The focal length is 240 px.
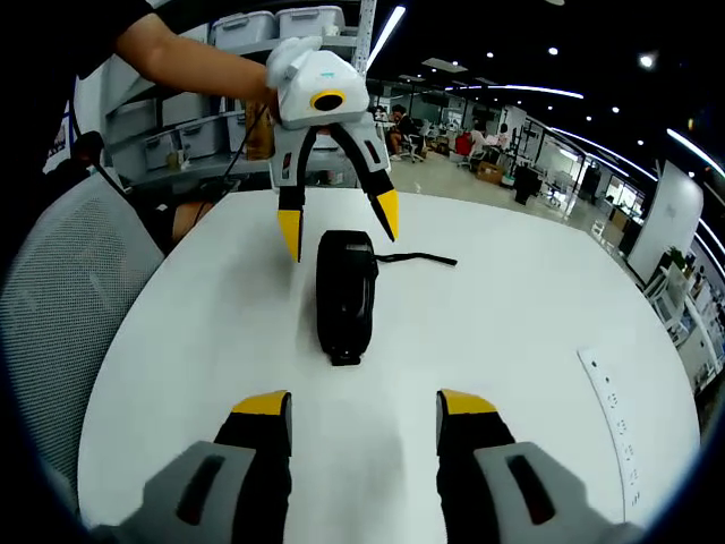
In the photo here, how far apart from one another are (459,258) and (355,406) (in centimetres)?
25.4

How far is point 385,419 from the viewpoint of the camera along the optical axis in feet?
0.510

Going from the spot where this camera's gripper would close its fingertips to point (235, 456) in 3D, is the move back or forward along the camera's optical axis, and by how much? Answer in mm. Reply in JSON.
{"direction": "back", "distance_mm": 75}

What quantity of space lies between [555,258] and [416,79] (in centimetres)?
611.6

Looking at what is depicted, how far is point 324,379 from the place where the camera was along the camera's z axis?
0.178 m

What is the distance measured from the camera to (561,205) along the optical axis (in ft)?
11.786

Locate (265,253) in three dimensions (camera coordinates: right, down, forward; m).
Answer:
(-0.133, -0.036, 0.298)

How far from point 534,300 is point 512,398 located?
0.166 m

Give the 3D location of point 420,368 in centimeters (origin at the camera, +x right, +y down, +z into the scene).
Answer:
(4.7, 7.6, 19.2)

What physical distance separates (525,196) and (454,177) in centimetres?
131.7

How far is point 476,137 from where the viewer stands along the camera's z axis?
3.993 m

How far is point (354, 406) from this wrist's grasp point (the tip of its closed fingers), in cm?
5.1

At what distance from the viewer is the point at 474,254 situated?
34.4 centimetres

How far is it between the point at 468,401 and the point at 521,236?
0.475 metres

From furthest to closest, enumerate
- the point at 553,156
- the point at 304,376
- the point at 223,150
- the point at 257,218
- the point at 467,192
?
the point at 553,156 > the point at 467,192 > the point at 223,150 > the point at 257,218 > the point at 304,376

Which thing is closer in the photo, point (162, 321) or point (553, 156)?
point (162, 321)

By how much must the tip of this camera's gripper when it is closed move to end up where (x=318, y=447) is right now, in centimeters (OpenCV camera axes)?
(-3.6, 5.3, 0.9)

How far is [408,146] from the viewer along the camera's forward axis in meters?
3.860

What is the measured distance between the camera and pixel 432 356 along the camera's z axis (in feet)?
0.663

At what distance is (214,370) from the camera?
0.545ft

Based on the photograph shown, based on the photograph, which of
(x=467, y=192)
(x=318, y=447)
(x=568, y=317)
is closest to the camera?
(x=318, y=447)

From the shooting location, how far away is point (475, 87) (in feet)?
12.845

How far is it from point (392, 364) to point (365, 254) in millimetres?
95

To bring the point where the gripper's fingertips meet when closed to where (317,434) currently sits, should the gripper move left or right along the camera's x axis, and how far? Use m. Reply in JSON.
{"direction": "left", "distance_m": 0.038}

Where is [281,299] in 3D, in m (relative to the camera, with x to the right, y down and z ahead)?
(-0.088, 0.020, 0.239)

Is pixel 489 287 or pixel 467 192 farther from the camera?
pixel 467 192

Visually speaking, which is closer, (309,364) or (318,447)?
(318,447)
